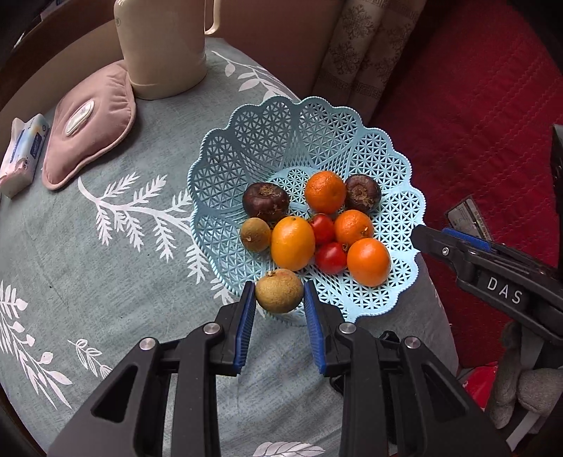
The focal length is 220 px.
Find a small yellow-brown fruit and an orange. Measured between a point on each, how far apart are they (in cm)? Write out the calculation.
Small yellow-brown fruit: pixel (280, 289), depth ≈ 10.9 cm
Orange: pixel (292, 248), depth ≈ 16.4 cm
Offset across the image ≈ 2.0 cm
Depth offset = 16.4 - 10.9 = 5.5 cm
Straight-line distance = √(offset across the image² + depth offset²) = √(2.0² + 5.5²) = 5.9 cm
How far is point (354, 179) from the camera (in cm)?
20.4
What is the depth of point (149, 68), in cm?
18.0
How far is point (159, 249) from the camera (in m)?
0.18
